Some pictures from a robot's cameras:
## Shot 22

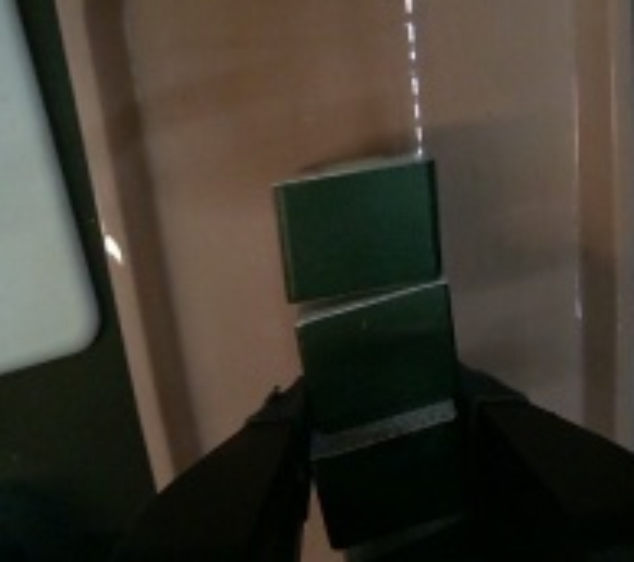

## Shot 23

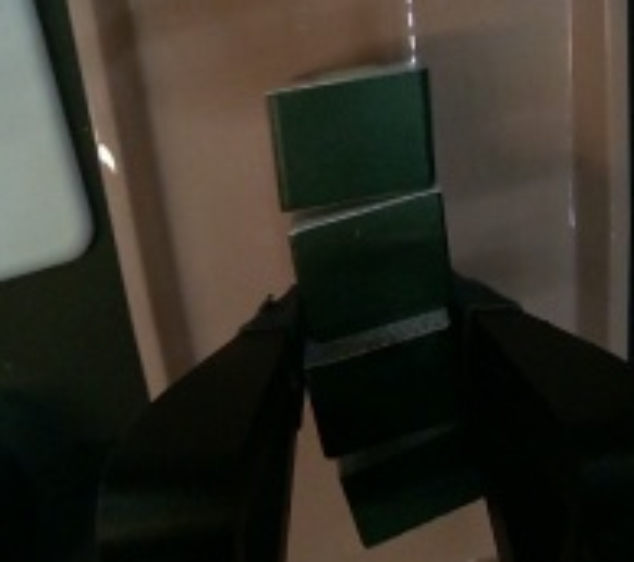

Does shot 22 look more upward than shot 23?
Yes.
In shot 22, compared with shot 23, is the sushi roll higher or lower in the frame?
Lower.
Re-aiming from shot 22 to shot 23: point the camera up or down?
Down.
